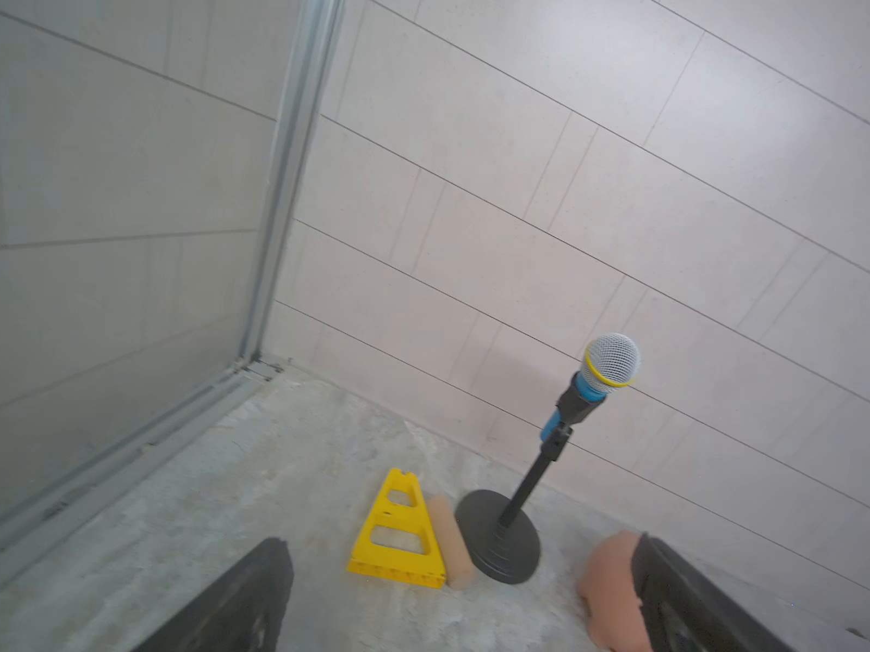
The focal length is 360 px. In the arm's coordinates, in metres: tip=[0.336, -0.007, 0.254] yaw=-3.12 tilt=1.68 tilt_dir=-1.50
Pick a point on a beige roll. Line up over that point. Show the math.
Beige roll: at (450, 541)
Spot straight below the gripper: below the image
Error right in the image ≈ 0.084 m
Error up in the image ≈ 0.216 m
Image right, in the arm's axes = (cos(yaw), sin(yaw)) = (cos(-3.12), sin(-3.12)) = (-1.000, -0.022)
Image up, in the arm's axes = (-sin(yaw), cos(yaw)) = (0.022, -1.000)
Move = error right × image right + error up × image up = 0.084 × (-1.000, -0.022) + 0.216 × (0.022, -1.000) = (-0.079, -0.218) m
Goal = tip + move = (0.336, -0.007) + (-0.079, -0.218) = (0.257, -0.225) m
Length of the move = √((-0.079)² + (-0.218)²) = 0.232 m
Lined up before moving (within 0.02 m)? 0.232 ≥ 0.02, so no
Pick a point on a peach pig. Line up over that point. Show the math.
Peach pig: at (607, 582)
Spot straight below the gripper: below the image
Error right in the image ≈ 0.242 m
Error up in the image ≈ 0.197 m
Image right, in the arm's axes = (cos(yaw), sin(yaw)) = (cos(-3.12), sin(-3.12)) = (-1.000, -0.022)
Image up, in the arm's axes = (-sin(yaw), cos(yaw)) = (0.022, -1.000)
Move = error right × image right + error up × image up = 0.242 × (-1.000, -0.022) + 0.197 × (0.022, -1.000) = (-0.238, -0.202) m
Goal = tip + move = (0.336, -0.007) + (-0.238, -0.202) = (0.098, -0.209) m
Length of the move = √((-0.238)² + (-0.202)²) = 0.312 m
Lined up before moving (within 0.02 m)? 0.312 ≥ 0.02, so no
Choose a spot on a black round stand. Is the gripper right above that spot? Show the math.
Black round stand: at (498, 539)
Spot straight below the gripper: below the image
Error right in the image ≈ 0.143 m
Error up in the image ≈ 0.244 m
Image right, in the arm's axes = (cos(yaw), sin(yaw)) = (cos(-3.12), sin(-3.12)) = (-1.000, -0.022)
Image up, in the arm's axes = (-sin(yaw), cos(yaw)) = (0.022, -1.000)
Move = error right × image right + error up × image up = 0.143 × (-1.000, -0.022) + 0.244 × (0.022, -1.000) = (-0.138, -0.247) m
Goal = tip + move = (0.336, -0.007) + (-0.138, -0.247) = (0.198, -0.254) m
Length of the move = √((-0.138)² + (-0.247)²) = 0.283 m
Lined up (within 0.02 m)? 0.283 ≥ 0.02, so no
